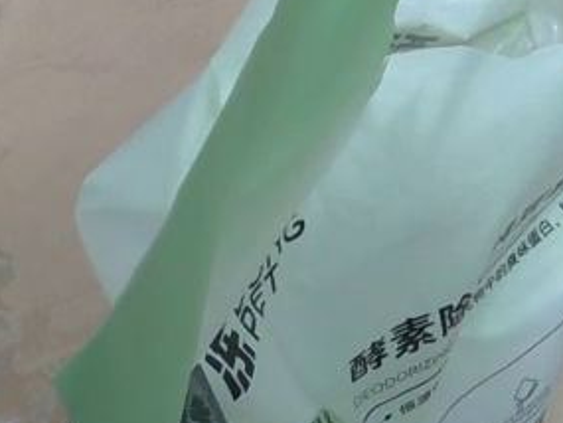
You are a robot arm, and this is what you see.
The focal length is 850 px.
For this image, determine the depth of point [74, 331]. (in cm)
Close to 39.5 centimeters.

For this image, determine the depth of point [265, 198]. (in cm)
Close to 12.4 centimeters.

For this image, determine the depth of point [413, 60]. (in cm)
Close to 19.7 centimeters.

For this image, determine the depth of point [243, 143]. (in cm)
Close to 10.9 centimeters.

